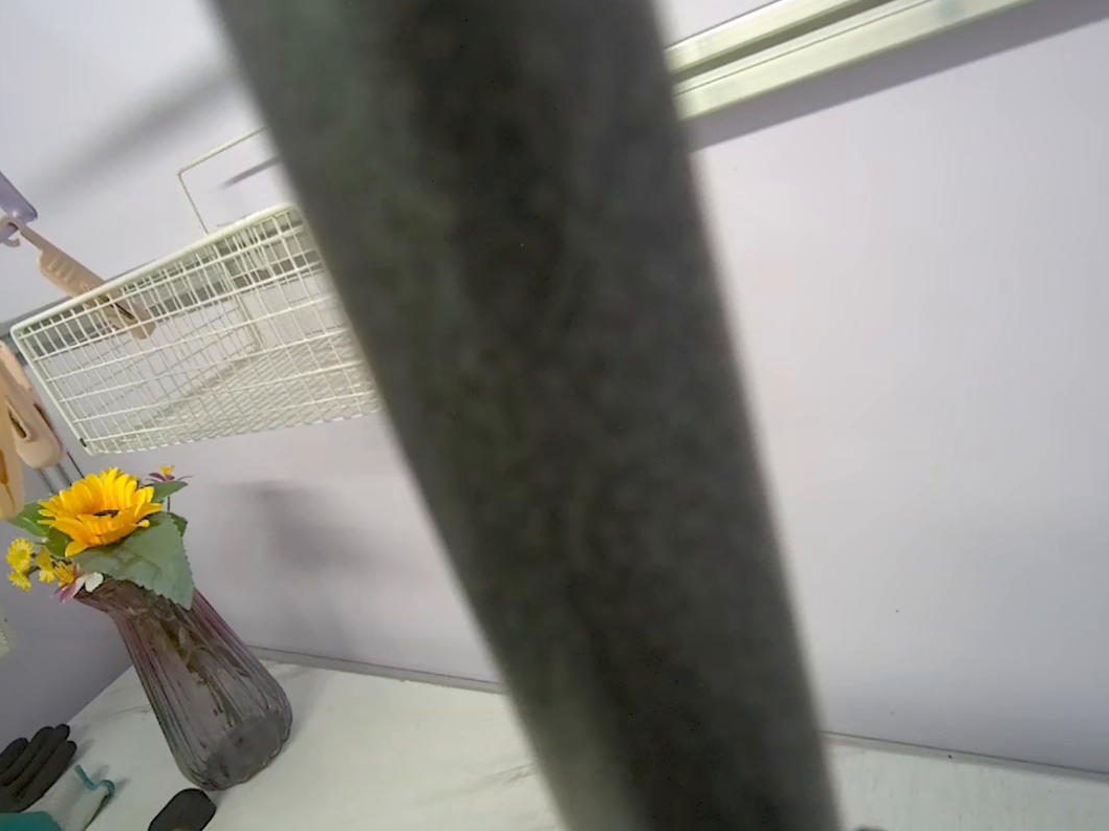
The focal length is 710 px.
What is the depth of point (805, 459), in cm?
40.0
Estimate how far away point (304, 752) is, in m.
0.632
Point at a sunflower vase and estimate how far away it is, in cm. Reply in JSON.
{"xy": [104, 554], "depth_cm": 49.5}
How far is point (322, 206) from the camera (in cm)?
6.4
